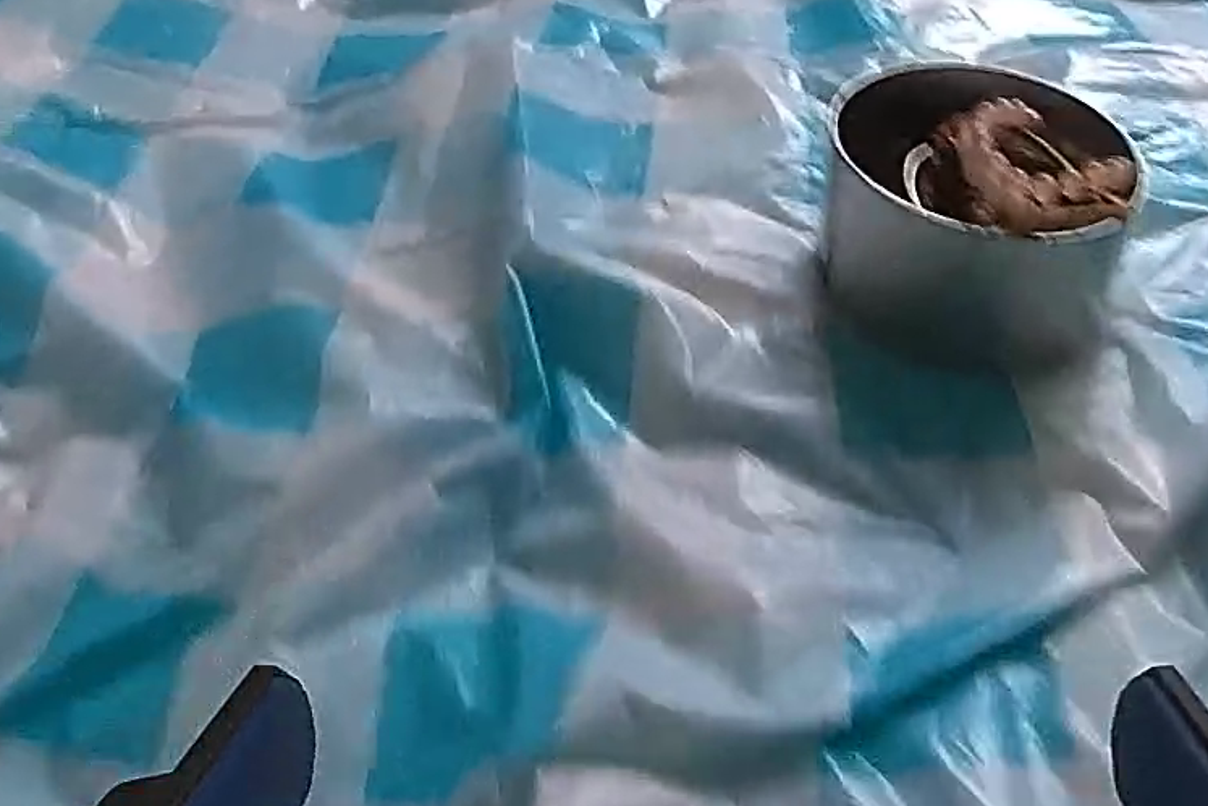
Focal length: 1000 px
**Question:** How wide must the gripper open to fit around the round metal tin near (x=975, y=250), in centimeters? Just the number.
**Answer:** 8.4

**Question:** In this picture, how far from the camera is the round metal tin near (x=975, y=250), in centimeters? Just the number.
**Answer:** 25.2

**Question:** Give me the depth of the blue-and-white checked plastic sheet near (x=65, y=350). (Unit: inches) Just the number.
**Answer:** 10.3

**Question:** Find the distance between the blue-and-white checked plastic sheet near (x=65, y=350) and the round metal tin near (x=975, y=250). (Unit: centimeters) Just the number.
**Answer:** 26.8

